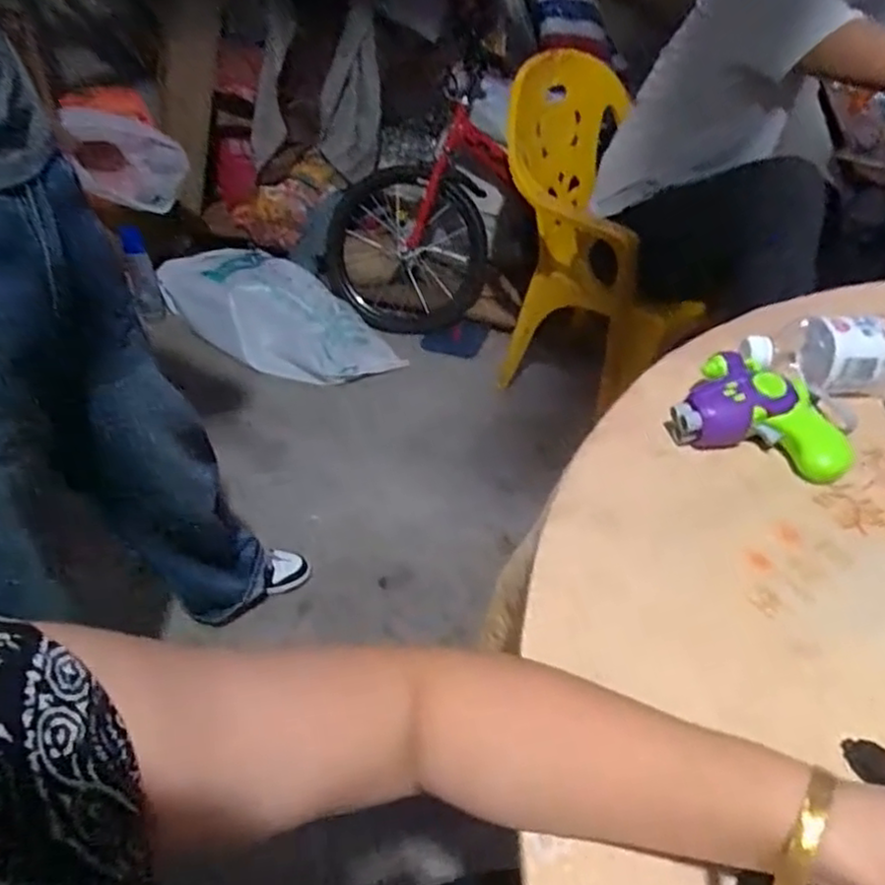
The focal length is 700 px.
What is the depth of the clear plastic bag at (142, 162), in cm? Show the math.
Endpoints: (61, 125), (189, 169)
True size ≈ 29.9 cm
Apparent size = √((189 - 61)² + (169 - 125)²) = 135 px
Depth = focal length × true size / apparent size = 700 × 29.9 / 135 = 155.0 cm
